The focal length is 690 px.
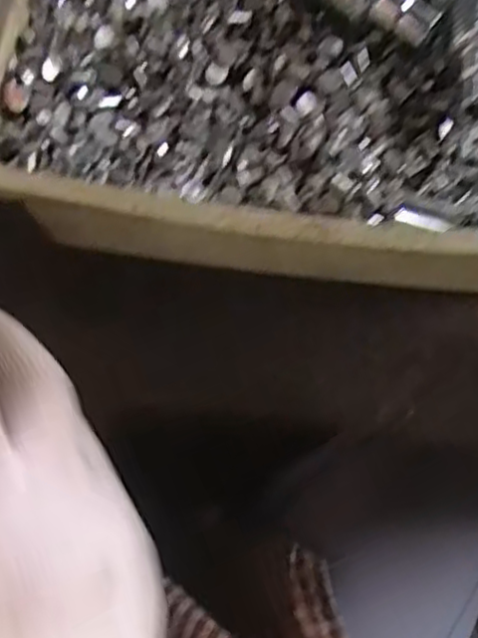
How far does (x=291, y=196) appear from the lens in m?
0.20

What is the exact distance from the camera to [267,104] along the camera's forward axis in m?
0.22

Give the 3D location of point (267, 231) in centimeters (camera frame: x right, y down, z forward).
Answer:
(0.9, -2.5, 20.0)

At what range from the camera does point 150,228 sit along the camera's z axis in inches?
8.52

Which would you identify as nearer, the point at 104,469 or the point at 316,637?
the point at 104,469

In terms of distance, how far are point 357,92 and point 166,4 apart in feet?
0.23

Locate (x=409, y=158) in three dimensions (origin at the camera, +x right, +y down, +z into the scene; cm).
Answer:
(5.2, -4.8, 21.1)

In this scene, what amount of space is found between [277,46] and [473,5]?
0.06 meters

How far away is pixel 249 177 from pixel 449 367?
3.63 inches

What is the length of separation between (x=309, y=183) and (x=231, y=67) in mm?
52

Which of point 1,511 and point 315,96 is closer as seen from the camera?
point 1,511

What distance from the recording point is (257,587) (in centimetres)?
33.0

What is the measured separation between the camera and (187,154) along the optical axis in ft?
0.72

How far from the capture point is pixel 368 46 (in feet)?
0.73

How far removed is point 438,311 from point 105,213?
0.11m

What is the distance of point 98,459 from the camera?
0.19 metres

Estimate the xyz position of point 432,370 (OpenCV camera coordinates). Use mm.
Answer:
(67, 18, 232)

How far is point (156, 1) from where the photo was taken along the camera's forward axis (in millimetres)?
241

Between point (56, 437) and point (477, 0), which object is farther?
point (477, 0)

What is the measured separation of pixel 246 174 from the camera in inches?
8.25

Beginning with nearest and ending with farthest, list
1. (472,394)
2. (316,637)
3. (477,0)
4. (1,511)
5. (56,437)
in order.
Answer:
1. (1,511)
2. (56,437)
3. (477,0)
4. (472,394)
5. (316,637)

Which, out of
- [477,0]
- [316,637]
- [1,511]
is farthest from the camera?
[316,637]
